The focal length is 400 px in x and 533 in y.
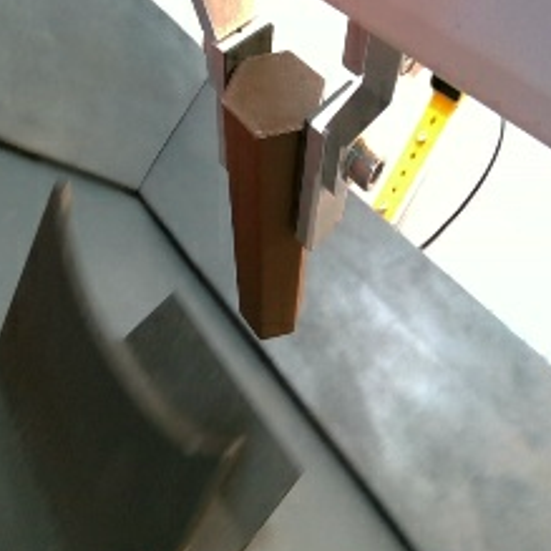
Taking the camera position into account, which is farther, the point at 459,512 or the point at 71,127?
the point at 71,127

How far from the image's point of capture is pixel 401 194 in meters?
0.52

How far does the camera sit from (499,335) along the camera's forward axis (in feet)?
1.28

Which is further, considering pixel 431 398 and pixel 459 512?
pixel 431 398

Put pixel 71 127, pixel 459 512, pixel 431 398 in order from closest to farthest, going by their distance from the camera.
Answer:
pixel 459 512
pixel 431 398
pixel 71 127

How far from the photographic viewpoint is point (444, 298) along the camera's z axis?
409mm

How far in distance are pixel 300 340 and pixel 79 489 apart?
0.25m

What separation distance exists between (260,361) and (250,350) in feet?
0.04

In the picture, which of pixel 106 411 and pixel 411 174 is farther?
pixel 411 174

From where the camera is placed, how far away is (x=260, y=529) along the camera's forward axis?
0.22m

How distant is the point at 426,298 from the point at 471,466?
0.417ft

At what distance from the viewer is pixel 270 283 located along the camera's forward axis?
0.523ft

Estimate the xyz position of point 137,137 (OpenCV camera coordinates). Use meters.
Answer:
(-0.167, -0.126, 0.463)

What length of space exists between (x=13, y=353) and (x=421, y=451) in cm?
29.7

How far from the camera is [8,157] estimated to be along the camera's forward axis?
1.087ft

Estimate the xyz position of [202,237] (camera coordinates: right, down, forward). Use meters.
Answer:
(-0.080, -0.031, 0.428)

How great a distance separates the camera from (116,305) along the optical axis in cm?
28.1

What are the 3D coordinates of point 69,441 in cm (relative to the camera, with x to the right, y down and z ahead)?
(-8.0, 4.8, 14.9)

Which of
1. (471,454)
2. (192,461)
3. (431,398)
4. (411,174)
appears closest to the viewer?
(192,461)

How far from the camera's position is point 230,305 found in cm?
38.8

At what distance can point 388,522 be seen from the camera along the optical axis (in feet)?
1.01

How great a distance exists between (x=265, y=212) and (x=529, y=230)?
659mm

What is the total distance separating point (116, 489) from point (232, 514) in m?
0.08
